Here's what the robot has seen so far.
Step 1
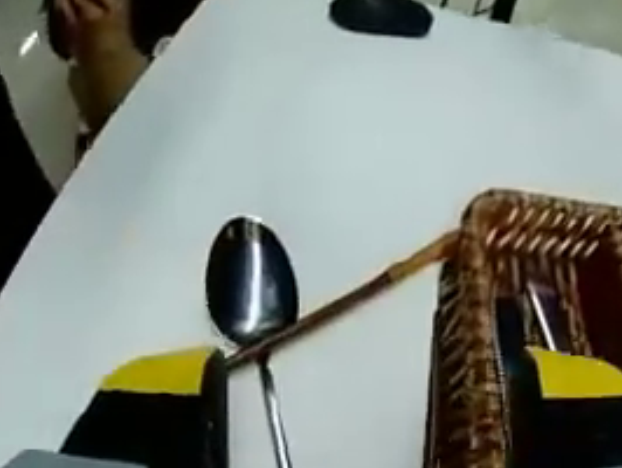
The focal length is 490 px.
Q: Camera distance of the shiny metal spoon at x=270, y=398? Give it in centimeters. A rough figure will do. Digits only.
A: 20
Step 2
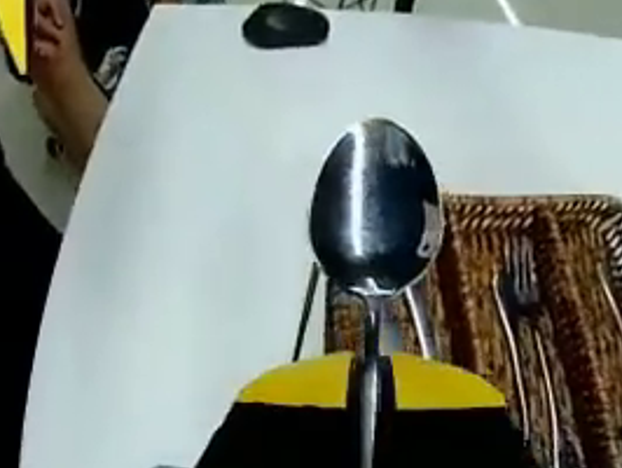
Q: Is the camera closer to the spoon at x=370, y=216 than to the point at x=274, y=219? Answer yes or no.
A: yes
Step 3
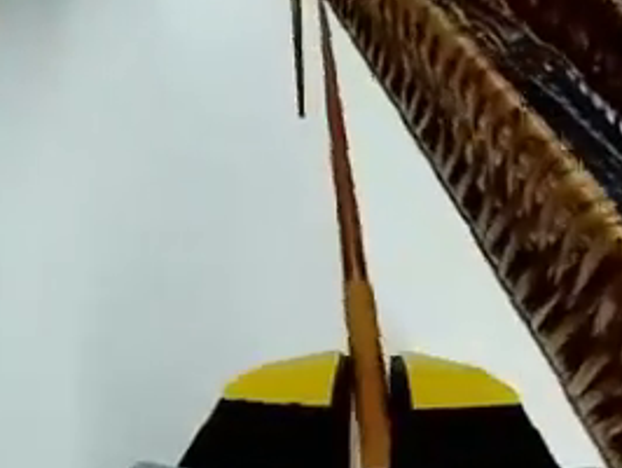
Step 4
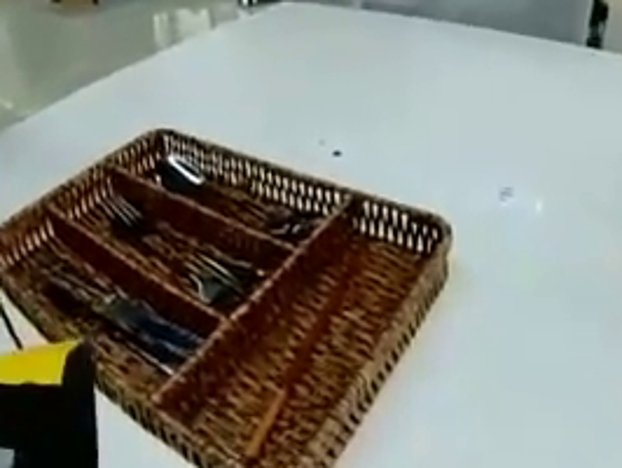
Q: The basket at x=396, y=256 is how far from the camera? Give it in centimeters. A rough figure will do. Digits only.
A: 43
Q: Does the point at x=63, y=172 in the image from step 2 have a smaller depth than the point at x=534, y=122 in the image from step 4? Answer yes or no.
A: no
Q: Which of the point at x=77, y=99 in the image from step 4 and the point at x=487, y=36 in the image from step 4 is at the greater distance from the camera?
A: point at x=487, y=36 in the image from step 4
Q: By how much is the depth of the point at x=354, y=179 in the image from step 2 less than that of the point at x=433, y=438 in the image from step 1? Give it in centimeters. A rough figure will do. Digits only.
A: 5
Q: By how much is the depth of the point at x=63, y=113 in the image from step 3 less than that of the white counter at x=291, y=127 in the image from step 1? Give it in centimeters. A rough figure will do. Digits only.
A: 14
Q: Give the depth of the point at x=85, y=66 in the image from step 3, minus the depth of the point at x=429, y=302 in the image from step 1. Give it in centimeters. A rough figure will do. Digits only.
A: -4
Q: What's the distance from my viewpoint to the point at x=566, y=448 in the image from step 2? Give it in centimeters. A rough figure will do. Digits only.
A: 30
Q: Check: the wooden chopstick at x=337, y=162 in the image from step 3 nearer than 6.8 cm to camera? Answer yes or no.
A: no
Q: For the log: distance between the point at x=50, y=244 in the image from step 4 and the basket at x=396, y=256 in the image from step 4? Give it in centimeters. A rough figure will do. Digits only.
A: 34
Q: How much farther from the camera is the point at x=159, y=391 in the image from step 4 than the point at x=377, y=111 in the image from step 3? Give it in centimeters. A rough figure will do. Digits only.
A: 10
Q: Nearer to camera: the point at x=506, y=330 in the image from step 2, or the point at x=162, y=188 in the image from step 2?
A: point at x=506, y=330 in the image from step 2
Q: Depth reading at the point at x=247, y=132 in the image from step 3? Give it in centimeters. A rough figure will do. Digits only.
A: 18
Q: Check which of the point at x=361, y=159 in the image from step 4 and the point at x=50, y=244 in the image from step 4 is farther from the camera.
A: point at x=361, y=159 in the image from step 4
